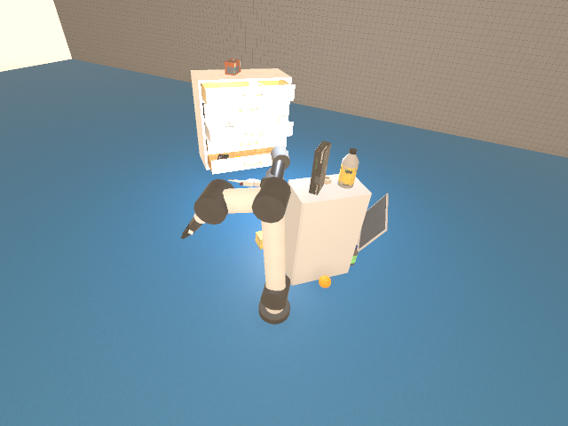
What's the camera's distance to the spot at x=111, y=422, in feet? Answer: 3.2 ft
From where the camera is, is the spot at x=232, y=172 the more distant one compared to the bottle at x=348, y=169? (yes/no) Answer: Yes
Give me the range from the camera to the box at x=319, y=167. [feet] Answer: 3.7 ft
